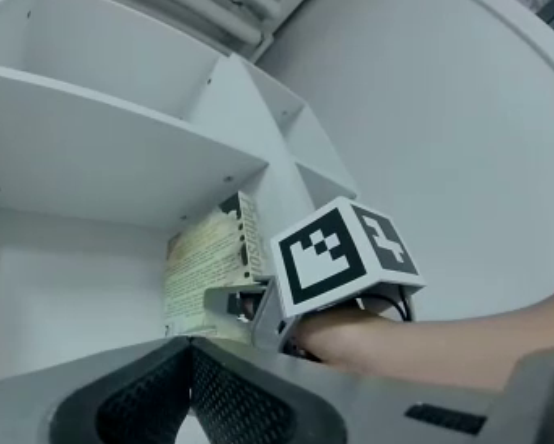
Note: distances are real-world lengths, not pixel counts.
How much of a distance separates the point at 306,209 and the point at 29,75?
0.340 metres

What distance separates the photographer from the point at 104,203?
29.2 cm

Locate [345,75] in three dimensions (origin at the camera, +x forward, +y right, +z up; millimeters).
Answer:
(988, 320, 601)

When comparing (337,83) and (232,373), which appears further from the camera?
(337,83)

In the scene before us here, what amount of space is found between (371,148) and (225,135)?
0.664 m

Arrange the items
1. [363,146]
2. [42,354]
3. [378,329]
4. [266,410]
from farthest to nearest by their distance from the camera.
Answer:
1. [363,146]
2. [42,354]
3. [378,329]
4. [266,410]

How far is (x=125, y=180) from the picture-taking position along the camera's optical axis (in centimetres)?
27.1

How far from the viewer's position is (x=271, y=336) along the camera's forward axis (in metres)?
0.164

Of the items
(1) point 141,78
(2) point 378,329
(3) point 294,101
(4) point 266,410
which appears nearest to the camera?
(4) point 266,410

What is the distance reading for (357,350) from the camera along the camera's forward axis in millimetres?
144

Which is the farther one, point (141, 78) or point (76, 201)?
point (141, 78)

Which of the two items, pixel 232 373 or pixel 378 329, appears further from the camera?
pixel 378 329

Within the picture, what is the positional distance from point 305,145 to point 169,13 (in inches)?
31.79

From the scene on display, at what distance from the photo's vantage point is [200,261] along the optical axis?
1.042ft

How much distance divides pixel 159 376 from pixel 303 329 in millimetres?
109

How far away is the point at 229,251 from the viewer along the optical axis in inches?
11.49

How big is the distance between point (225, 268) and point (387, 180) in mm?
766

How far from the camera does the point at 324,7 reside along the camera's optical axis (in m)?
1.049

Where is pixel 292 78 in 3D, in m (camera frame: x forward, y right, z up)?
(1.147, 0.110, 0.696)

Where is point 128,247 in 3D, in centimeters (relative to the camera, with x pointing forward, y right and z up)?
(35.3, -24.2, -4.4)

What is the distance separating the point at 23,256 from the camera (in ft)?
0.693

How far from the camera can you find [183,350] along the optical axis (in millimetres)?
91

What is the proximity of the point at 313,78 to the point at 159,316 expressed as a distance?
114.8cm
